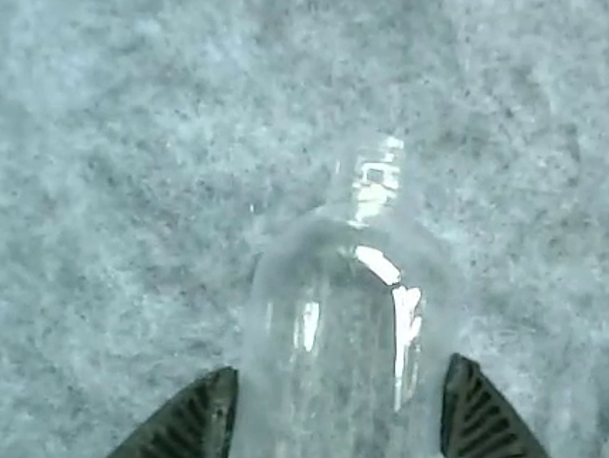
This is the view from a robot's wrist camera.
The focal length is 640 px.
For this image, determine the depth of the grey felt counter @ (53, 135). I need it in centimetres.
15.1 centimetres
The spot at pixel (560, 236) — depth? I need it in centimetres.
14.9 centimetres
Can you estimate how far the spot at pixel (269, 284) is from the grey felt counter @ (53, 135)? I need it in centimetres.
6.0 centimetres
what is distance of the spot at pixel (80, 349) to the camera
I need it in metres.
0.143 metres
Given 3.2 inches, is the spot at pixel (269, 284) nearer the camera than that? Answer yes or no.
No
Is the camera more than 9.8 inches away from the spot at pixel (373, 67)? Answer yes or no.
No
